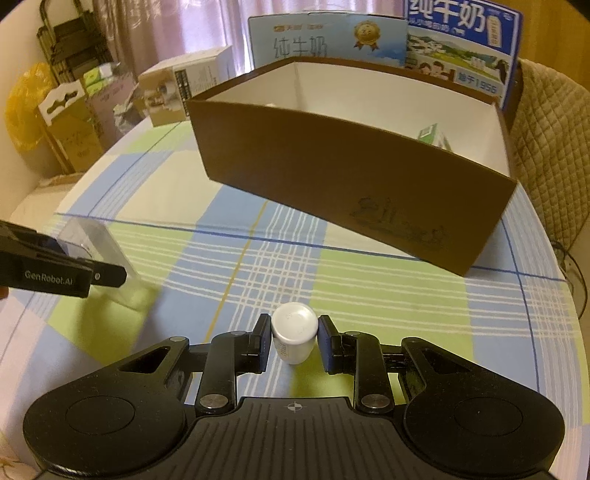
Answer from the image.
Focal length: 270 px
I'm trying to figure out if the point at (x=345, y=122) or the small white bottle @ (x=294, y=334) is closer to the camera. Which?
The small white bottle @ (x=294, y=334).
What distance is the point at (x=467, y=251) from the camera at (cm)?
22 cm.
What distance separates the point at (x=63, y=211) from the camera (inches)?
15 in.
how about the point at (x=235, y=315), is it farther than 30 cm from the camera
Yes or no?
No.
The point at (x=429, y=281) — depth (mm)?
240 mm.
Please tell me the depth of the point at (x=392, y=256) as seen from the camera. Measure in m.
0.26 m.
